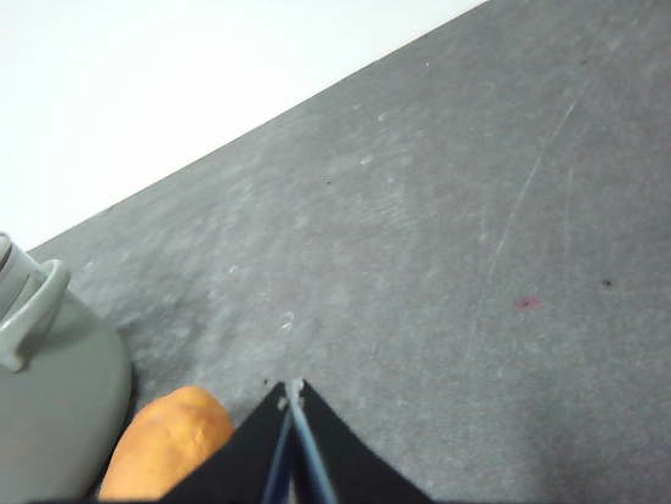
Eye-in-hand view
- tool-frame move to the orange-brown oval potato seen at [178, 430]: 51 millimetres to the left, 78 millimetres down, 95 millimetres forward
